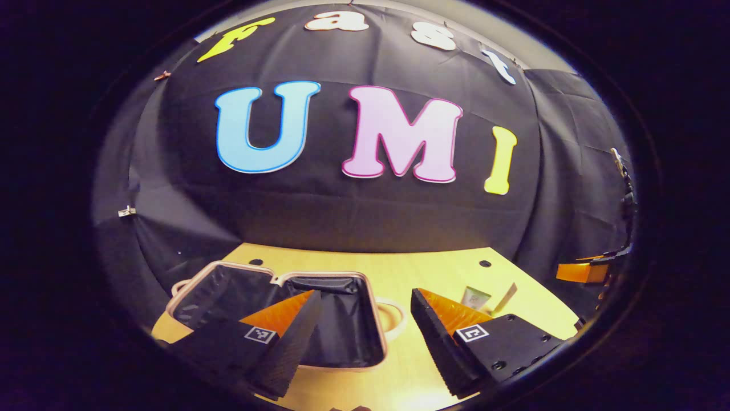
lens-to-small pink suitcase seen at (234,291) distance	12.5 inches
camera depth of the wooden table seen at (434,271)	22.0 inches
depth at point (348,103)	16.2 inches
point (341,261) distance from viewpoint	23.8 inches
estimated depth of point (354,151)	18.4 inches
